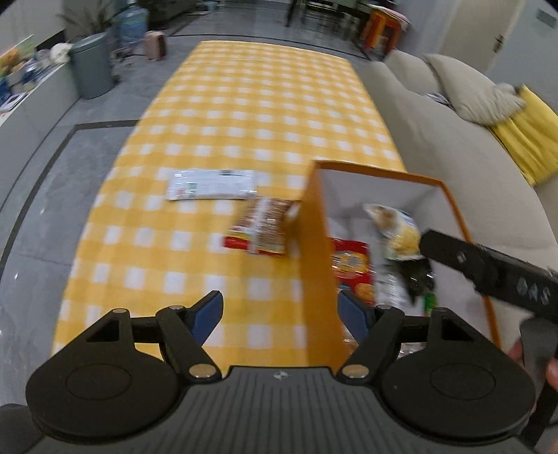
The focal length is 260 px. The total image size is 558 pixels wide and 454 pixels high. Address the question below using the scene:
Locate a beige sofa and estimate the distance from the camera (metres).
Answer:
[453, 139], 0.686 metres

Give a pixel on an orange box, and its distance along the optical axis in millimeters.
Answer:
(316,251), 277 millimeters

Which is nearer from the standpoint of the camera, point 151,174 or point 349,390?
point 349,390

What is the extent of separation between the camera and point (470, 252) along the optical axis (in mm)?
131

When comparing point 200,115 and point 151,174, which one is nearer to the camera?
point 151,174

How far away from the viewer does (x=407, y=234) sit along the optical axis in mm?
330

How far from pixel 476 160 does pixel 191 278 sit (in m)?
0.871

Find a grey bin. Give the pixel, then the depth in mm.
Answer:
[92, 67], 1015 mm

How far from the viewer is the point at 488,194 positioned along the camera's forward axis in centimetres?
56.4

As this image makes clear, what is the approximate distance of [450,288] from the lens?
31.1 cm

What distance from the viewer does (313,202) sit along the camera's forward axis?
296 millimetres

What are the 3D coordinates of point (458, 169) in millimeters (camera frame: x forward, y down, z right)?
(606, -180, 512)

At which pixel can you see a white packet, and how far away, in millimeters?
(211,183), 393 millimeters

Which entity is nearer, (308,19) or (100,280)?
(100,280)

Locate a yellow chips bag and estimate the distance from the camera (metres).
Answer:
(396,230), 0.334 metres

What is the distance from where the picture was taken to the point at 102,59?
1.033 meters

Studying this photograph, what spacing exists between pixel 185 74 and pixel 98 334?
75.8 centimetres

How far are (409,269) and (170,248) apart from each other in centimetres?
33.9

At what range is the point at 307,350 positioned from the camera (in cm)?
28.9

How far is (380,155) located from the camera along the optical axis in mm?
526

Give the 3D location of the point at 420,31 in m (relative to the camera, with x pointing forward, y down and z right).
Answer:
(1.720, -1.996, 1.397)

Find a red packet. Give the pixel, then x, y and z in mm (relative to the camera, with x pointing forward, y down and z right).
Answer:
(350, 265), at (336, 43, 94)

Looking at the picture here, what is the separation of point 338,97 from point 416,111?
1.173 feet
